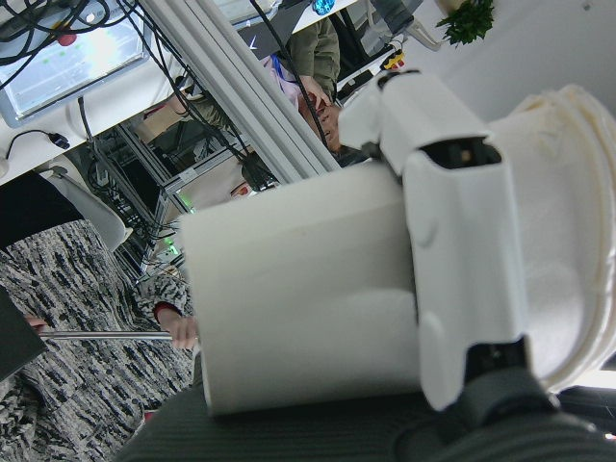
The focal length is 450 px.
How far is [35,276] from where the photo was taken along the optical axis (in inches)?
40.73

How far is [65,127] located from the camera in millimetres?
967

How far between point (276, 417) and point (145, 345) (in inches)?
44.24

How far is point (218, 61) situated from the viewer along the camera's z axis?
484mm

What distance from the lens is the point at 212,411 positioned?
0.370 ft

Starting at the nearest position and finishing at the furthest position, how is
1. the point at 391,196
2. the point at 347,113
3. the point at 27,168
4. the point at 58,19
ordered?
1. the point at 391,196
2. the point at 347,113
3. the point at 58,19
4. the point at 27,168

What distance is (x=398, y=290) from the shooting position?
0.110 m

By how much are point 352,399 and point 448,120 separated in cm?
7.1

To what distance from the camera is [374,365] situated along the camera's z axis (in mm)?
111

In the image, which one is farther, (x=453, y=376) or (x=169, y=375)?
(x=169, y=375)

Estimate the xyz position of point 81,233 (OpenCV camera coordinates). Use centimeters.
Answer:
(-57.7, -0.2, 112.8)

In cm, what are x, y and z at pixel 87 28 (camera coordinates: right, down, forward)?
(-32.3, -29.9, 64.6)

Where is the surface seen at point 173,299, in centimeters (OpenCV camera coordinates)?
(-35.1, 17.0, 115.8)

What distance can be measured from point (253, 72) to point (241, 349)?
17.72 inches

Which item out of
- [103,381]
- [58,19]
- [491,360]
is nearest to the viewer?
[491,360]

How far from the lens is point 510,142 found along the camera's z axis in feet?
0.361

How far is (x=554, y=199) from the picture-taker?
10.7 centimetres

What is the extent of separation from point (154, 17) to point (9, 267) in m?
0.795

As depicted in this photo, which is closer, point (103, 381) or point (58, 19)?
point (58, 19)

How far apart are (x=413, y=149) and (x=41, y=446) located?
117.2 cm

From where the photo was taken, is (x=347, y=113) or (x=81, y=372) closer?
(x=347, y=113)

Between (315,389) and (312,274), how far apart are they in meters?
0.029

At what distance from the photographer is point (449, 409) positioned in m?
0.094
